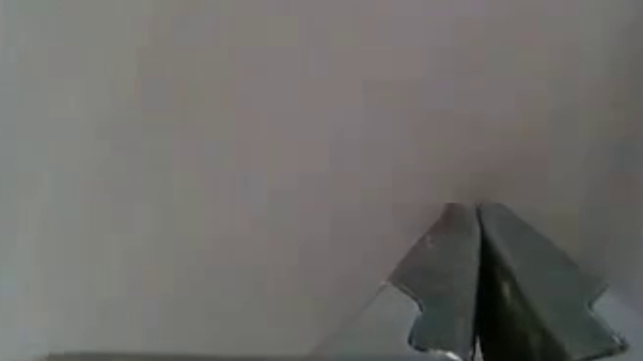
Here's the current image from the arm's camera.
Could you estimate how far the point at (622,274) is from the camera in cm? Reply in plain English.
That's 11.3 cm.

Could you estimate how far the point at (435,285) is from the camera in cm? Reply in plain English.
That's 7.3 cm.

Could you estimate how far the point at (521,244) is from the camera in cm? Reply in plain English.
That's 8.4 cm.

